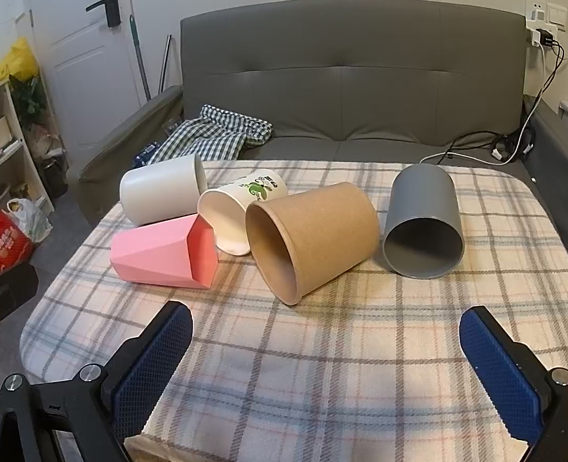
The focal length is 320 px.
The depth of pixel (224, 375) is 0.224m.
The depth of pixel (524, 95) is 0.736m.
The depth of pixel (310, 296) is 0.275m.
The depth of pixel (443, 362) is 0.203m.
